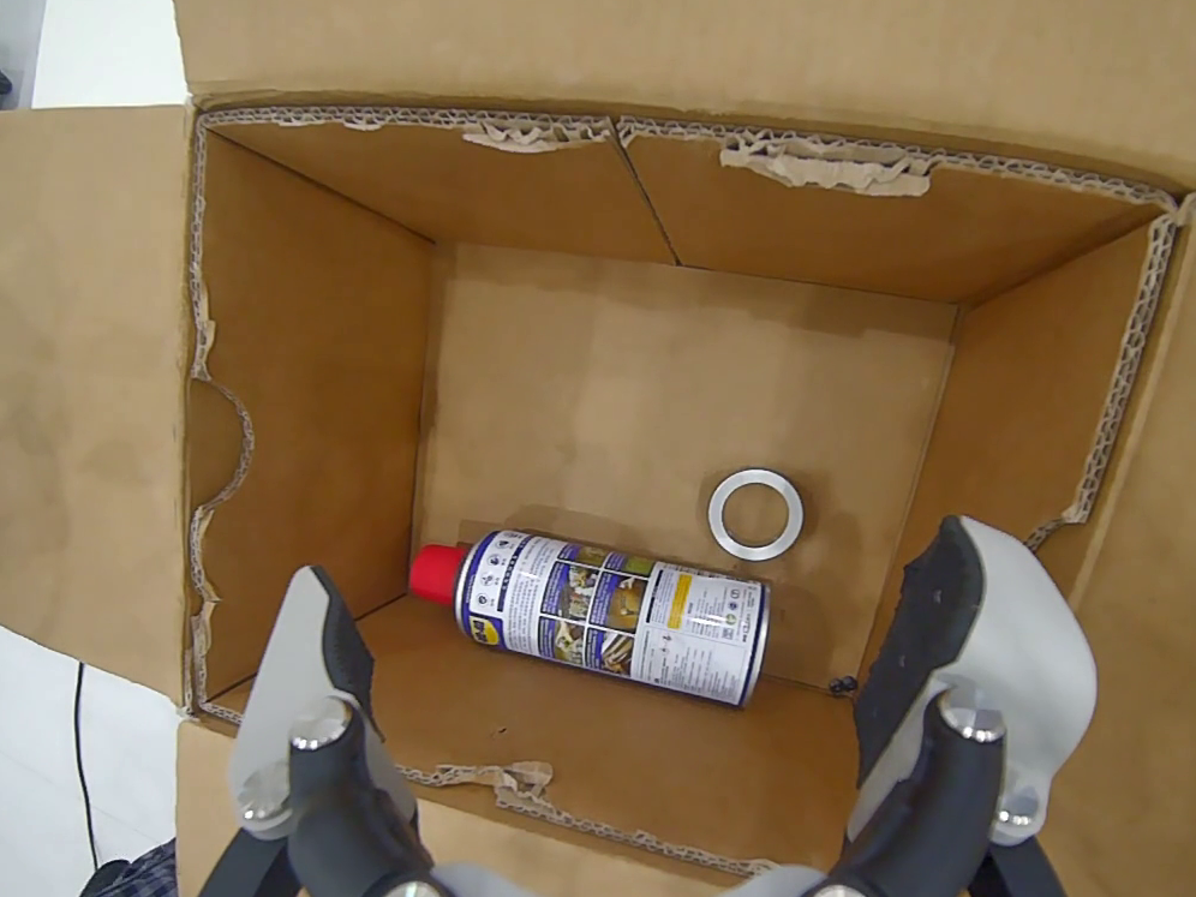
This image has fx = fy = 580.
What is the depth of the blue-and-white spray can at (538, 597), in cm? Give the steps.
Actual size ≈ 19.0 cm
Opposite edges: (412, 570), (765, 648)
Size in pixels = sqrt((765 - 412)^2 + (648 - 570)^2) = 362 px
Depth = focal length * actual size / size in pixels = 580 * 19.0 / 362 = 30.4 cm
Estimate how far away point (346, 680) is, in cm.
9.2
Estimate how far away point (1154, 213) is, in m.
0.138
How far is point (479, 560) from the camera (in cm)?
29.2
